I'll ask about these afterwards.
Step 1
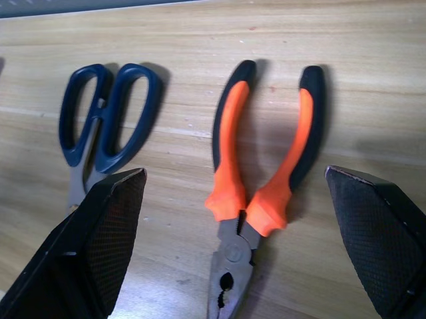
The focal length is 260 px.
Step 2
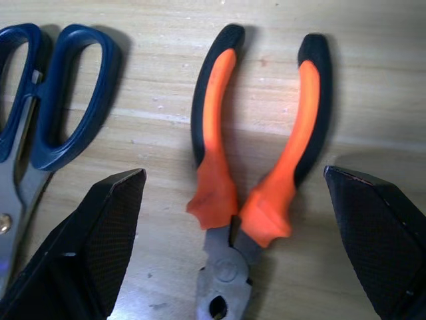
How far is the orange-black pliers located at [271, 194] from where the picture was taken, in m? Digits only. 0.101
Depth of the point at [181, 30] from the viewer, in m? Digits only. 0.143
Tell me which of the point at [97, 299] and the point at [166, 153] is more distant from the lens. point at [166, 153]
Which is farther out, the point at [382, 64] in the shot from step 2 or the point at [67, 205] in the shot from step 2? point at [67, 205] in the shot from step 2
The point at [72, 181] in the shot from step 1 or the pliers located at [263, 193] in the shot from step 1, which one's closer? pliers located at [263, 193] in the shot from step 1
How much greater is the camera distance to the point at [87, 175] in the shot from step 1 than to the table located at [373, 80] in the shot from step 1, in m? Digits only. 0.046
